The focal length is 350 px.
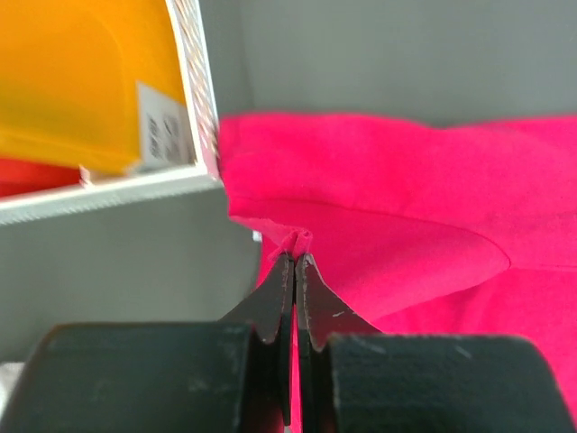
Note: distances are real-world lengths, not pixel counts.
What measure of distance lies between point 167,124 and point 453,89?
0.852 feet

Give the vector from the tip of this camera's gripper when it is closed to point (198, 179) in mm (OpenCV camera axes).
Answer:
(-73, -48, 119)

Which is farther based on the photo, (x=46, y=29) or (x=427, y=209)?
(x=427, y=209)

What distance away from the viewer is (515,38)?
0.329 metres

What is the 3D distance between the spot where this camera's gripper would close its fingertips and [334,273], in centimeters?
12.1

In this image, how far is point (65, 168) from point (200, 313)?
169 millimetres

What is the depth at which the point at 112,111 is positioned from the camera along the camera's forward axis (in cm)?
22.0

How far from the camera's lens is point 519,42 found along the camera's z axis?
329mm

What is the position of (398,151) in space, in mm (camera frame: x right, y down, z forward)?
(96, -60, 322)

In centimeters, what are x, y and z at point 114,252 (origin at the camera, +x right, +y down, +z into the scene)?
(-16.8, 3.3, 32.9)

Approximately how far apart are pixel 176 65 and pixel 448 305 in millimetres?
305

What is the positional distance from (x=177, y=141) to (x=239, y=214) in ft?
0.255

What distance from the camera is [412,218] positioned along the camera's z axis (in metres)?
0.311

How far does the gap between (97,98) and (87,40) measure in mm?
52

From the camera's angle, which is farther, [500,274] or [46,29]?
[500,274]

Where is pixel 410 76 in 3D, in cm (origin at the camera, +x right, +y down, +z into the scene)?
(11.1, -13.3, 33.0)

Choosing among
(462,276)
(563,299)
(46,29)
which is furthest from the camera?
(563,299)

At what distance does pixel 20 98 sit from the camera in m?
0.166

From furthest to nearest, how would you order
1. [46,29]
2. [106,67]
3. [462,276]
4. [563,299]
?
[563,299] → [462,276] → [106,67] → [46,29]

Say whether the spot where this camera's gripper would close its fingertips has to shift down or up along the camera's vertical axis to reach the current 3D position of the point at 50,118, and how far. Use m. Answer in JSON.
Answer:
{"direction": "up", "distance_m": 0.069}

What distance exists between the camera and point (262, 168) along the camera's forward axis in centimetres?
31.5

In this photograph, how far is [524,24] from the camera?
329 millimetres

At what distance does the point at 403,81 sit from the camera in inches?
12.98

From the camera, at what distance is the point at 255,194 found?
0.316 m

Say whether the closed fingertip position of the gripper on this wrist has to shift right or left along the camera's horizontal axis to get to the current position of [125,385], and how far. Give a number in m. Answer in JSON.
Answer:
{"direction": "left", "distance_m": 0.016}

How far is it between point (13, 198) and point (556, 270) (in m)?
0.447

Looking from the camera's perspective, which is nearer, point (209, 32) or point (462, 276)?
point (462, 276)
